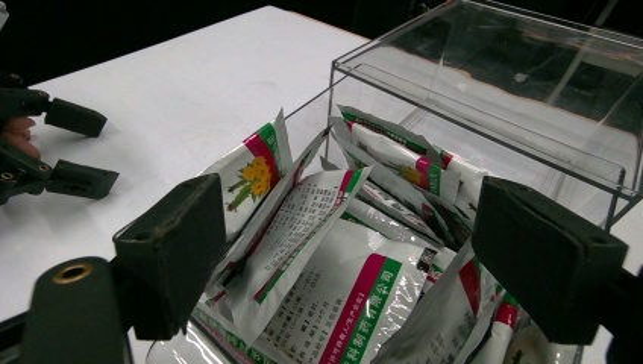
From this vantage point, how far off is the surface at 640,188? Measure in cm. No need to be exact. 13 centimetres
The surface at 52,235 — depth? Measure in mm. 229 millimetres
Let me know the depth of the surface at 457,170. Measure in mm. 176 millimetres
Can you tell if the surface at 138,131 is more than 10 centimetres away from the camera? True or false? True
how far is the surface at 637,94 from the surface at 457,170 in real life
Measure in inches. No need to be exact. 6 inches
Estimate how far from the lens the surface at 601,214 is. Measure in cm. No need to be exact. 14 centimetres
